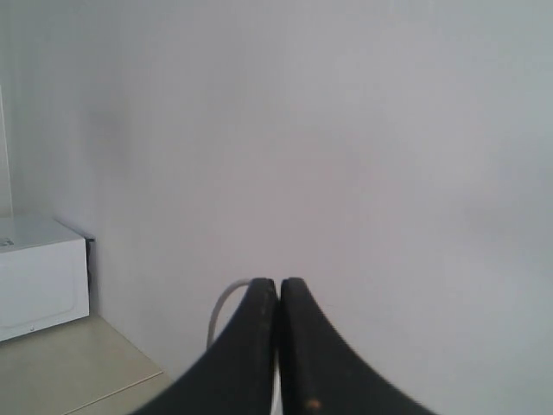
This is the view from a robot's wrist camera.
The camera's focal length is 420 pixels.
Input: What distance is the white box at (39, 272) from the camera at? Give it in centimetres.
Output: About 120.3 centimeters
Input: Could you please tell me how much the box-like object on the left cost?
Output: I'm afraid I can't tell its price from a photo.
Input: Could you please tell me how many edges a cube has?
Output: Twelve edges.
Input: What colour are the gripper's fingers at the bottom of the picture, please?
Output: The gripper's fingers are black.
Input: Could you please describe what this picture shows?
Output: A large pale wall fills most of the view, with a white box-like object on a beige surface at the left, a curved light-grey cable-like object near the bottom, and the dark fingers of a gripper at the bottom edge.
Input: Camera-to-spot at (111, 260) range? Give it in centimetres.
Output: About 119.9 centimeters
